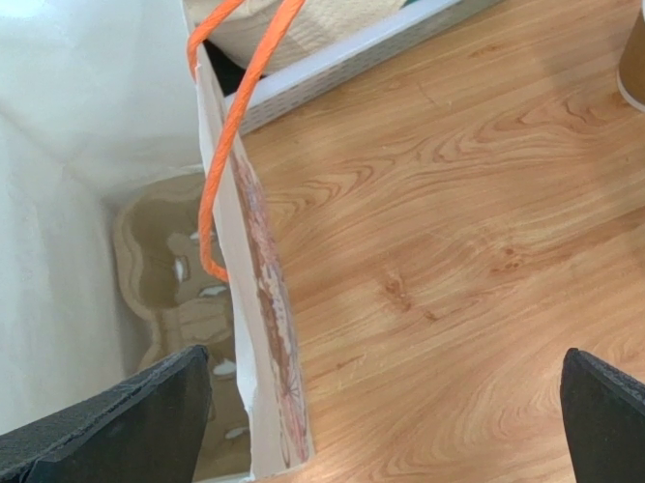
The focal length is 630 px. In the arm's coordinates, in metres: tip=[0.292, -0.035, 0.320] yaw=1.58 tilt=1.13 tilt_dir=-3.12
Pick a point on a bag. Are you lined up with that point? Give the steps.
Bag: at (23, 106)
Where the gripper would land if it went straight down: (392, 425)
Gap right in the picture: about -0.189 m
Gap up in the picture: about 0.150 m
Picture right, in the arm's axes = (cos(yaw), sin(yaw)) = (cos(1.58), sin(1.58)) = (-0.009, 1.000)
Picture up, in the arm's axes = (-sin(yaw), cos(yaw)) = (-1.000, -0.009)
Move = gap right * picture right + gap up * picture up = -0.189 * (-0.009, 1.000) + 0.150 * (-1.000, -0.009) = (-0.148, -0.190) m
Goal = tip + move = (0.292, -0.035) + (-0.148, -0.190) = (0.144, -0.225) m
Length of the move = sqrt((-0.148)^2 + (-0.190)^2) = 0.241 m
Lined up (within 0.02 m)? 0.241 >= 0.02, so no
